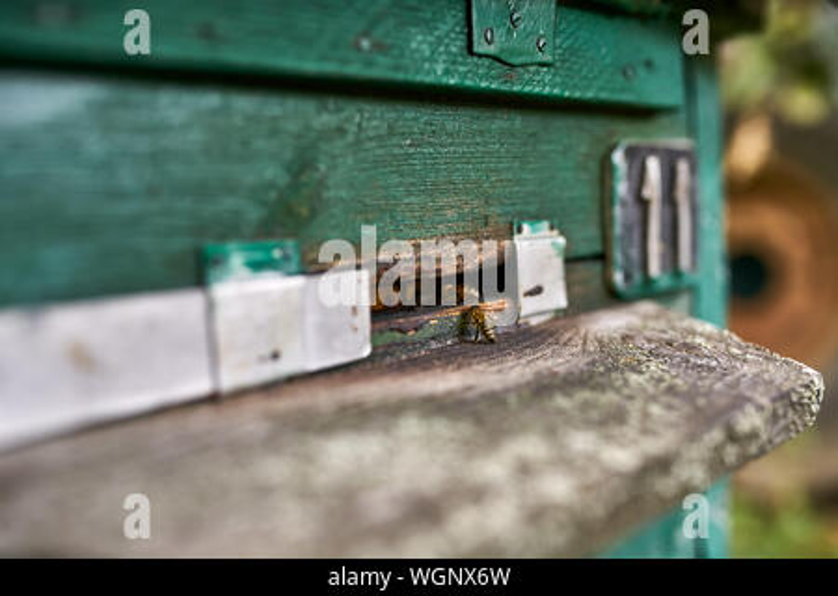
**Let me know the depth of the metal bracket on hive at <280, 315>.
(1) 547 mm
(2) 270 mm**
2

**Report the depth value at point <313, 339>.
(1) 277 mm
(2) 35 mm
(3) 140 mm
(4) 70 mm**
1

**What's the length of the vector from point <270, 386> to the metal bracket on hive at <280, 315>?
(1) 20 mm
(2) 43 mm**
1

**what depth is point <643, 172> at
(1) 1006 mm
(2) 614 mm
(3) 374 mm**
3

**Check: point <270, 386> nearer than 600 mm to camera?
(1) Yes
(2) No**
1

**How far from point <643, 172> is point <518, 159>?
(1) 71 mm
(2) 36 mm**
1

**Depth of point <518, 159> from the viewer?
(1) 327 mm
(2) 217 mm**
1

